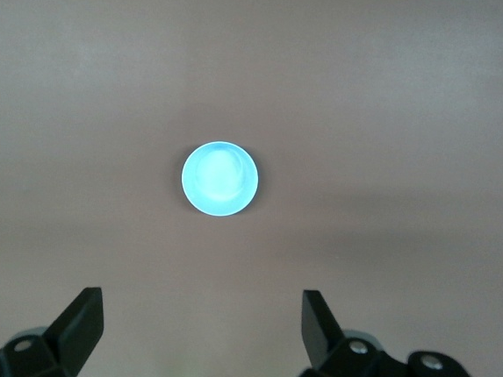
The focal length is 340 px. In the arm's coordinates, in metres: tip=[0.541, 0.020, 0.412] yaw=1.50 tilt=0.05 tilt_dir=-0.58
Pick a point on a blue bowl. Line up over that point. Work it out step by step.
Blue bowl: at (220, 180)
Spot straight below the gripper: (225, 169)
Gap right in the picture ~ -0.009 m
Gap up in the picture ~ -0.018 m
Picture right, in the arm's axes = (cos(yaw), sin(yaw)) = (cos(1.50), sin(1.50)) = (0.071, 0.997)
Picture up, in the arm's axes = (-sin(yaw), cos(yaw)) = (-0.997, 0.071)
Move = gap right * picture right + gap up * picture up = -0.009 * (0.071, 0.997) + (-0.018) * (-0.997, 0.071) = (0.017, -0.010) m
Goal = tip + move = (0.541, 0.020) + (0.017, -0.010) = (0.558, 0.010) m
Length of the move = sqrt(0.017**2 + (-0.010)**2) = 0.01972 m
Lined up already (within 0.02 m)? 0.01972 < 0.02, so yes
